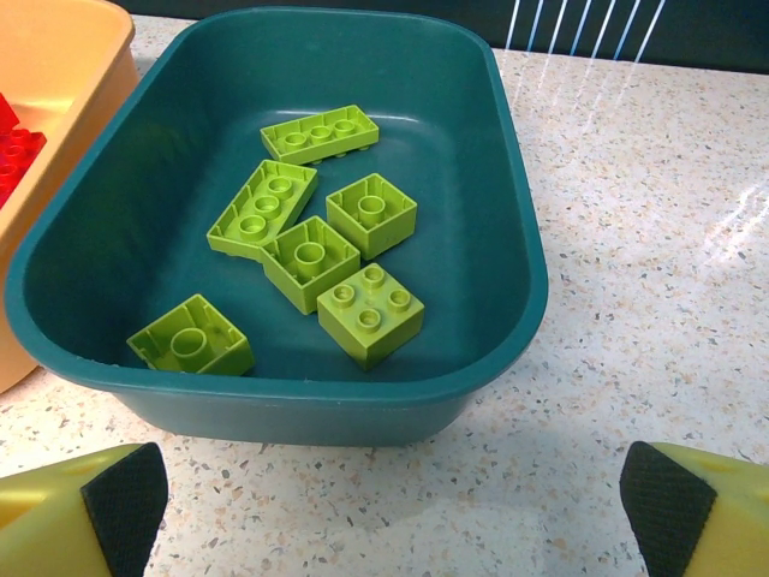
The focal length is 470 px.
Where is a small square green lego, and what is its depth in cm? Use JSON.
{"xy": [367, 313], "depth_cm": 18.6}
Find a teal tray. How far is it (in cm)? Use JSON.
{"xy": [115, 251], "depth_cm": 18.3}
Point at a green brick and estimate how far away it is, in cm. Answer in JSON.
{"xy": [270, 201], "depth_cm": 23.8}
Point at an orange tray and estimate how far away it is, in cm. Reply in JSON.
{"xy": [67, 71], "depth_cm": 28.8}
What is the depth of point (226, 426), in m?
0.145
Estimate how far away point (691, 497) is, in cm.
7.3
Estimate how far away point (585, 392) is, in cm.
19.4
